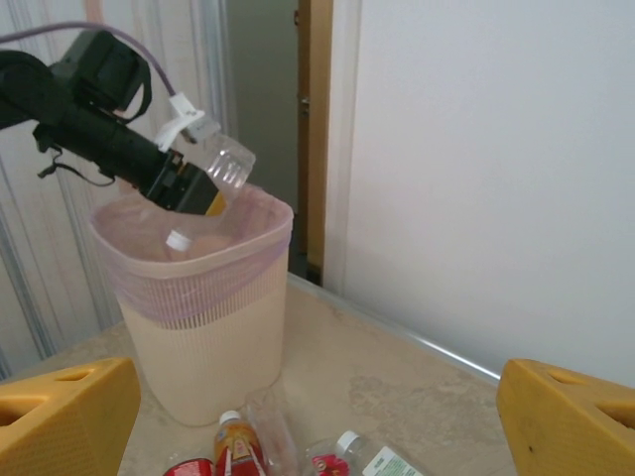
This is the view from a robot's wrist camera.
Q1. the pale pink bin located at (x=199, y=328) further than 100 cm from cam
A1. no

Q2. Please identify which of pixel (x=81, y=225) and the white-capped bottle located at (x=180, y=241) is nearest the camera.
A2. the white-capped bottle located at (x=180, y=241)

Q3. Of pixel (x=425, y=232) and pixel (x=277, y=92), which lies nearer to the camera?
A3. pixel (x=425, y=232)

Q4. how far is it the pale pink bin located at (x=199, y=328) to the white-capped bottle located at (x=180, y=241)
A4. 11.8 cm

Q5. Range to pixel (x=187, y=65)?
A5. 81.4 cm

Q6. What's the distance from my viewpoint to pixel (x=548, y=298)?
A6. 66.0 cm

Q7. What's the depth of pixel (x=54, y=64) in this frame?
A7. 41.4 cm

